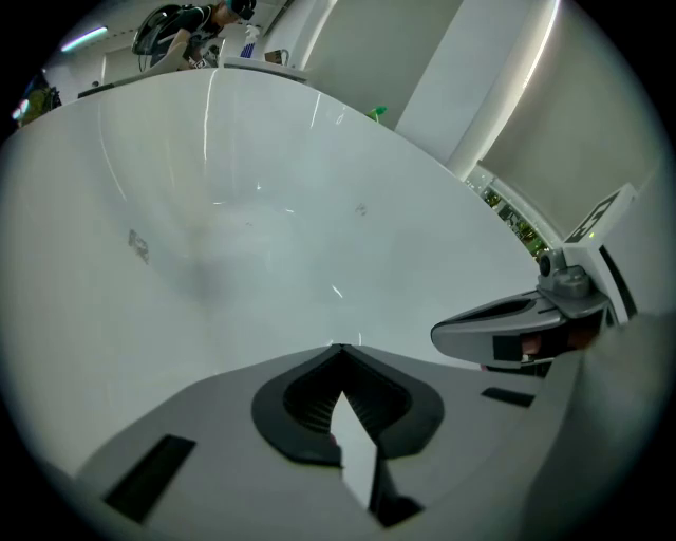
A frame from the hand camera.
> Depth to the point at x=274, y=150, please. In inches, please. No need to be exact. Digits only.
21
> how far away is the point at x=454, y=342 from the point at x=311, y=205
In inches, please. No need to be exact. Digits only.
24
> Please tell me the depth of the point at x=382, y=213 as seen from the camera. In inches, please. No need to be exact. Digits only.
15
> does the camera sit more than 8 inches from the point at x=414, y=281
Return a boolean.
true
> From the camera's point of view, which is nearer: the point at x=391, y=174 or the point at x=311, y=205?
point at x=391, y=174
> The point at x=295, y=293: less than 7.8 inches from camera? Return a boolean.
false
